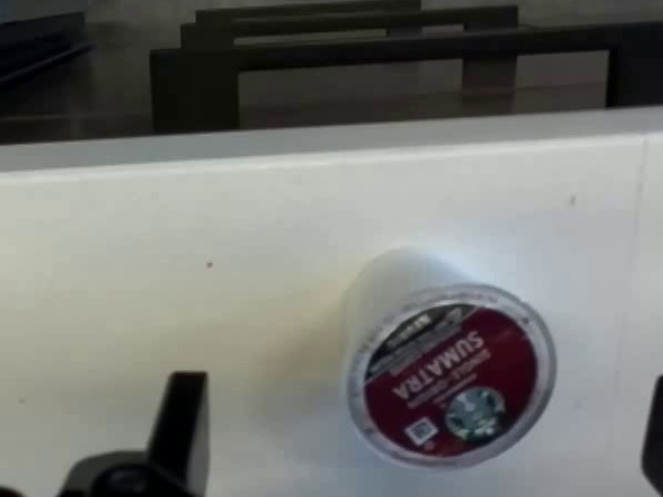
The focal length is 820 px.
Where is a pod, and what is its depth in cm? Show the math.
Pixel: (452, 373)
Edge pixels: (347, 357), (555, 360)
Apparent size = √((555 − 347)² + (360 − 357)²) = 208 px
True size ≈ 4.8 cm
Depth = focal length × true size / apparent size = 820 × 4.8 / 208 = 18.9 cm
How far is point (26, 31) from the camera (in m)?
0.63
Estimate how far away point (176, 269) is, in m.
0.22
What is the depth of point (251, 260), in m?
0.22
